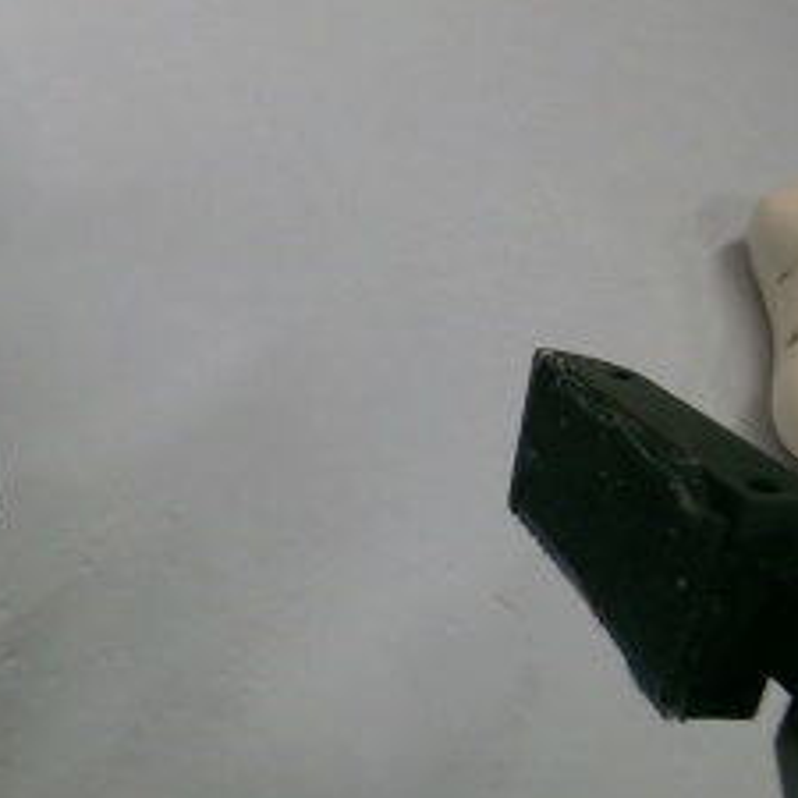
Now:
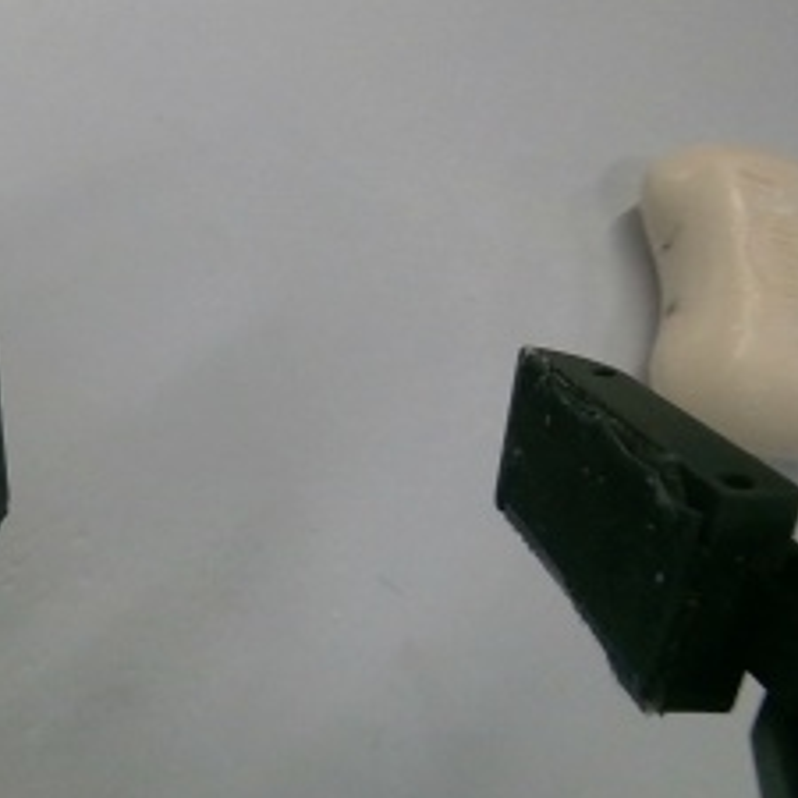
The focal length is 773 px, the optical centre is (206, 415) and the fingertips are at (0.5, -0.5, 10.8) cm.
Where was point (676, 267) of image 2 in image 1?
out of view
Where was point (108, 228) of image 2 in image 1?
[192, 204]
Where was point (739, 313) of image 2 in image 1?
out of view
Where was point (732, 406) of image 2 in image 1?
out of view
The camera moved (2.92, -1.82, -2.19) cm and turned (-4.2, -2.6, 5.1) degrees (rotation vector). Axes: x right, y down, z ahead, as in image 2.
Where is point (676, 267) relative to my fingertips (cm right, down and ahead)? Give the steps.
Same point in image 1: out of view, so can't triangulate
Depth: about 20.9 cm
Right of the camera = (x - centre x) * depth / focal length = (676 - 206) * 20.9 / 773 = 12.7 cm
Down from the camera = (y - centre y) * depth / focal length = (267 - 415) * 20.9 / 773 = -4.0 cm
From the fingertips = (right, down, depth) - fingertips = (12.7, -4.0, 20.9) - (0.5, -0.5, 10.8) = (12.2, -3.5, 10.1) cm
Would the fingertips close on that exact spot? no
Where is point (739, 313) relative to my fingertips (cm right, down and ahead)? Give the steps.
Same point in image 1: out of view, so can't triangulate
Depth: about 19.0 cm
Right of the camera: about 13.3 cm
Down from the camera: about -2.5 cm
From the fingertips = (right, down, depth) - fingertips = (13.3, -2.5, 19.0) - (0.5, -0.5, 10.8) = (12.8, -2.0, 8.2) cm
Would the fingertips close on that exact spot? no
